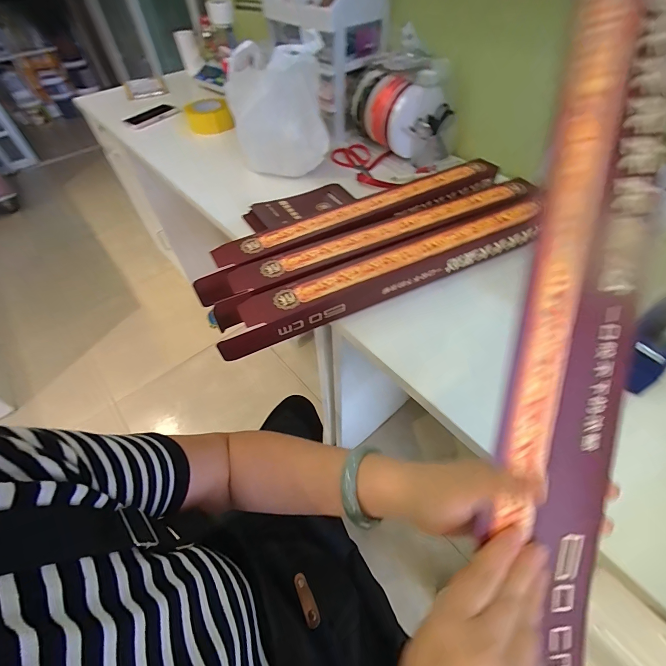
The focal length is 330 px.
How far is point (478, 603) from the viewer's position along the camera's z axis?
209 mm

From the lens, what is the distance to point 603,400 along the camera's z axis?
0.856 feet

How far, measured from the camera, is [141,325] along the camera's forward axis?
5.501ft

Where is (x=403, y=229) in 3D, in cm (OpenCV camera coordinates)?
(12.4, -18.2, 58.3)

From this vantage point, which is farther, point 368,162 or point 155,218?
point 155,218

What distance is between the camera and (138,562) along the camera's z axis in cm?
20.6

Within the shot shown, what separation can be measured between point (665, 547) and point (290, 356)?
1211mm

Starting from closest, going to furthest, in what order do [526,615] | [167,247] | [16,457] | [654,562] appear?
[16,457] < [526,615] < [654,562] < [167,247]

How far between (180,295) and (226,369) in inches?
27.04

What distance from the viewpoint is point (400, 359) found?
0.485 metres

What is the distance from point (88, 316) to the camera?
5.384 ft

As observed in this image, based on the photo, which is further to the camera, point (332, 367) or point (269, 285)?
point (332, 367)

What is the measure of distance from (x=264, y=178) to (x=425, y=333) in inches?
23.27

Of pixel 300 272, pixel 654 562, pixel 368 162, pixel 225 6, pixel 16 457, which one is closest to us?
pixel 16 457

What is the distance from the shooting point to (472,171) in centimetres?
70.3

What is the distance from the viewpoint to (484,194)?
2.117 feet

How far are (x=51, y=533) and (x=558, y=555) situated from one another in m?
0.345

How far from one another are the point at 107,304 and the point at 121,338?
0.211 meters

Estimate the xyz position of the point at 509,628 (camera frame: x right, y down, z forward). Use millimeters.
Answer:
(109, 181, 203)

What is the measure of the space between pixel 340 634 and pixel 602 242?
1.762 ft

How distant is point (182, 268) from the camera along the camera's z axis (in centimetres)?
159.6

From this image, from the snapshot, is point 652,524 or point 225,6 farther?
point 225,6

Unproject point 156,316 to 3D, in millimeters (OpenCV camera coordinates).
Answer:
(-922, -86, 1726)
